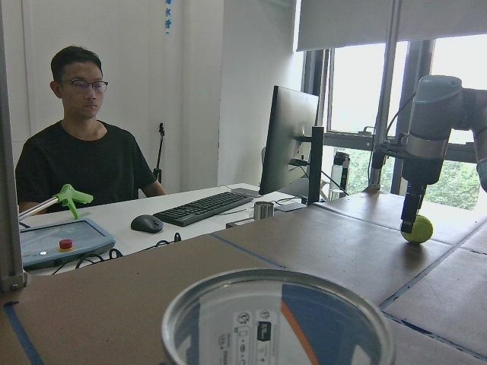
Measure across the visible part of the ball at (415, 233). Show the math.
Physical size ≈ 6.5 cm
Endpoints: (408, 242), (429, 220)
Size in the image = √((429 − 408)² + (242 − 220)²) = 30 px
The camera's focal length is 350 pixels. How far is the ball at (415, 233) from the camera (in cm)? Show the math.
Distance from the camera = focal length × physical size ÷ size in the image = 350 × 6.5 ÷ 30 = 75.8 cm
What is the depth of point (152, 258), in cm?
66.1
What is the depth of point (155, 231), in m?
1.070
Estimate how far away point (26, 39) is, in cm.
209.1
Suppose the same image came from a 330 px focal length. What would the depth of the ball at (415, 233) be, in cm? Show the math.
Distance from the camera = focal length × physical size ÷ size in the image = 330 × 6.5 ÷ 30 = 71.5 cm
